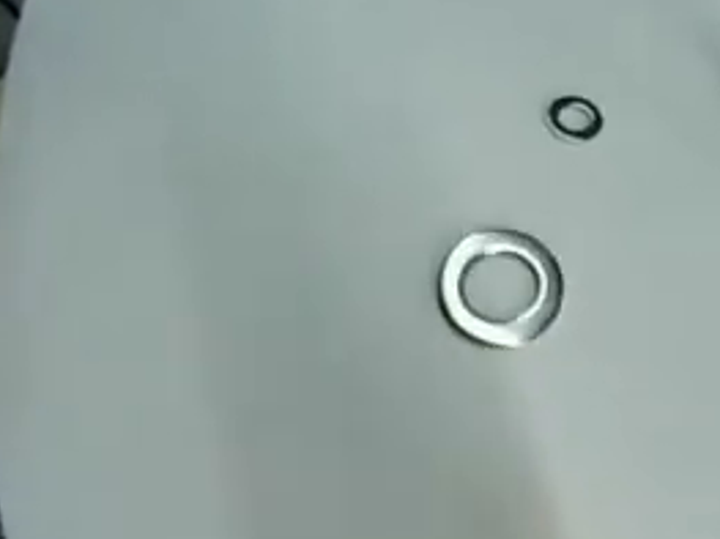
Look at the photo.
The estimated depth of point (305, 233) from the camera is 178mm.
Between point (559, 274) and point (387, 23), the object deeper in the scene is point (387, 23).
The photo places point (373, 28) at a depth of 209mm.
